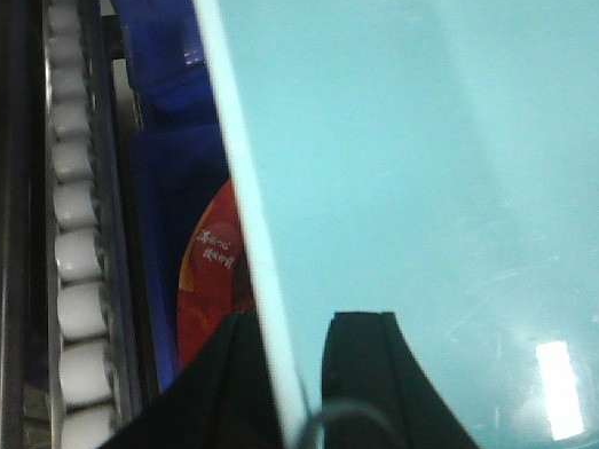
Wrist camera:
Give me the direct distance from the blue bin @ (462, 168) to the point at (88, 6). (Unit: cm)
40.0 cm
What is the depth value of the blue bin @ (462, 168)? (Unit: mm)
211 mm
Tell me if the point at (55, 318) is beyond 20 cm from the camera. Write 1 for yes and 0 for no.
1
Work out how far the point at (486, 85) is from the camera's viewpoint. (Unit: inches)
8.5 in
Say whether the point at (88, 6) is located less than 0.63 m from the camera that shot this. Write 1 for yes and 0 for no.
1
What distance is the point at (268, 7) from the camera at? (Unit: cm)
21.9 cm
